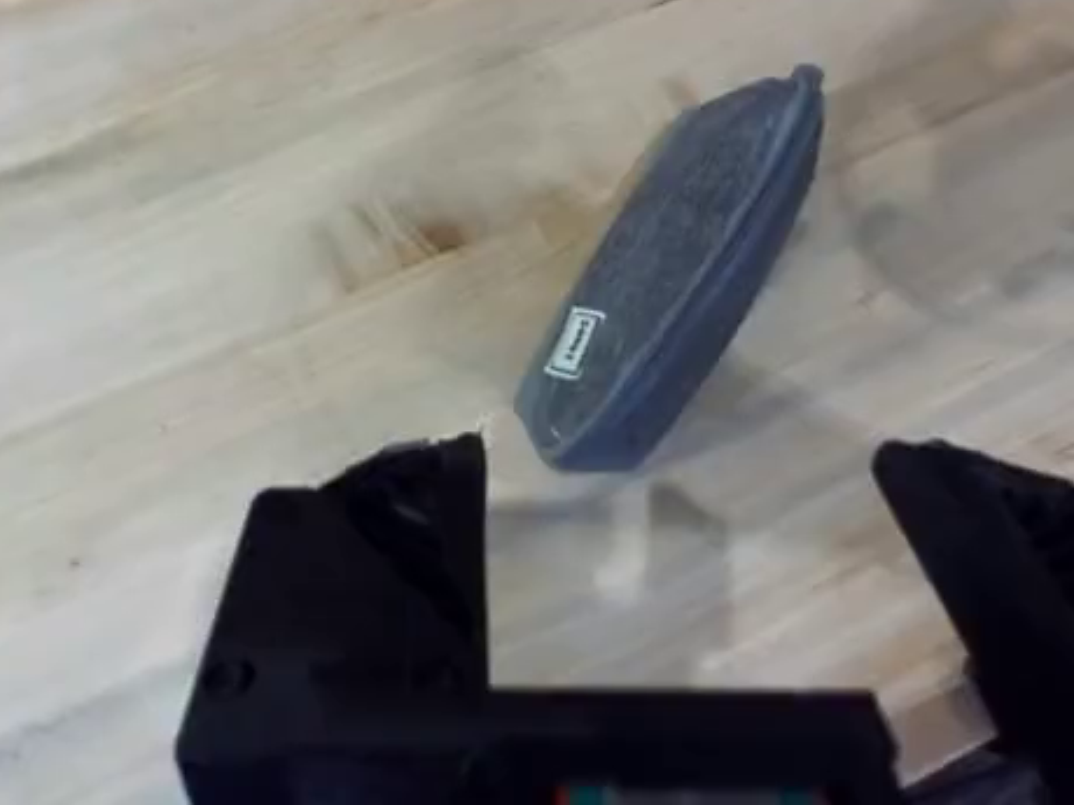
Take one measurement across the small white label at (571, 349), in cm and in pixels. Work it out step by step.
Real size ~ 3.6 cm
Opposite edges: (560, 376), (588, 310)
Size in pixels = sqrt((588 - 560)**2 + (376 - 310)**2) = 72 px
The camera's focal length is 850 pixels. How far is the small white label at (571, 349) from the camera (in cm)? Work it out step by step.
Distance from the camera = focal length * real size / size in pixels = 850 * 3.6 / 72 = 42.5 cm
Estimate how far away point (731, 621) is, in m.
0.447
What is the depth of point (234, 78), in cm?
47.3
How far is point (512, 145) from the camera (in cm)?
48.0
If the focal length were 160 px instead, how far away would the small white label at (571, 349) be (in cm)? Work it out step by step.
Distance from the camera = focal length * real size / size in pixels = 160 * 3.6 / 72 = 8.0 cm
